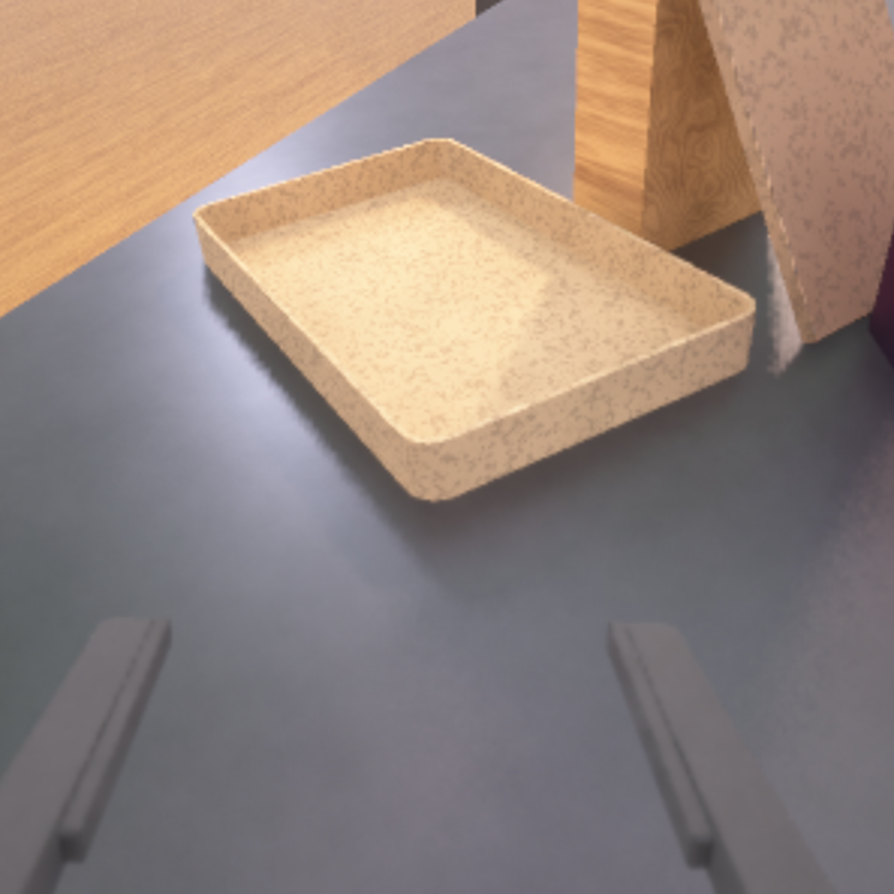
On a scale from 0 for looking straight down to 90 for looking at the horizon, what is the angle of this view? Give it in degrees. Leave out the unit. 52
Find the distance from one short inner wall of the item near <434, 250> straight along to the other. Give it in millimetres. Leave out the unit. 244
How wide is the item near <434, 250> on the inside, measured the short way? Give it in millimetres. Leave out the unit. 151
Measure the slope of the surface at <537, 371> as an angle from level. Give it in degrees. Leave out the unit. 0
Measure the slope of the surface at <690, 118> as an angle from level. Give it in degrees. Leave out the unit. 90
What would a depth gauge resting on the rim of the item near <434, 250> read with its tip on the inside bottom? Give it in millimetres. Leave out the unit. 23
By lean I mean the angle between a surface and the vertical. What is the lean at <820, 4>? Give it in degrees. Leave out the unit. 31
